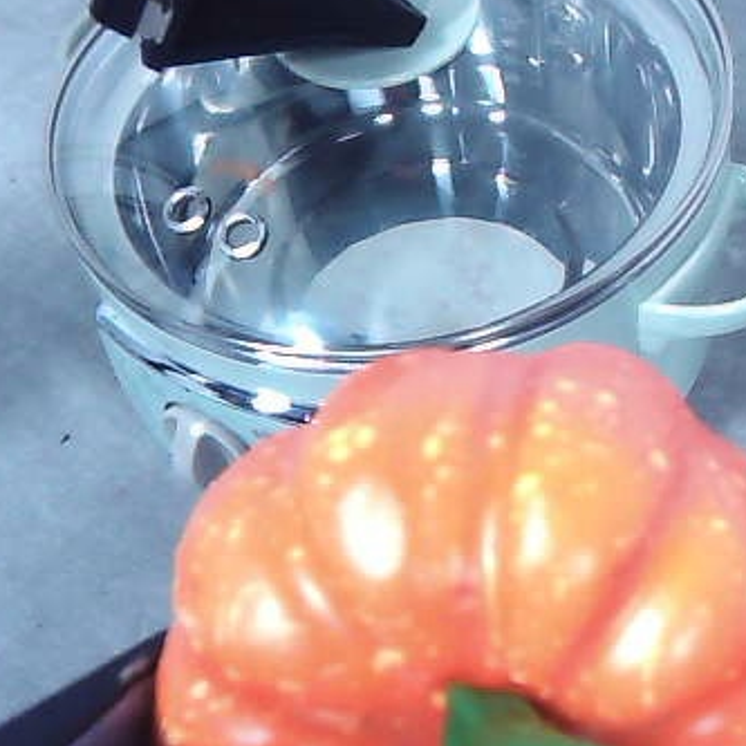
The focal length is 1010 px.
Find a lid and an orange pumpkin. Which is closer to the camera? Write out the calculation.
Lid: pixel (321, 209), depth ≈ 48.4 cm
Orange pumpkin: pixel (525, 523), depth ≈ 9.6 cm
Compare the depths: 9.6 < 48.4
Closer to the camera: orange pumpkin
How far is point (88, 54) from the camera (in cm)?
38.7
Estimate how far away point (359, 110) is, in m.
0.463
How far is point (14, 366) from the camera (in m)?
0.484
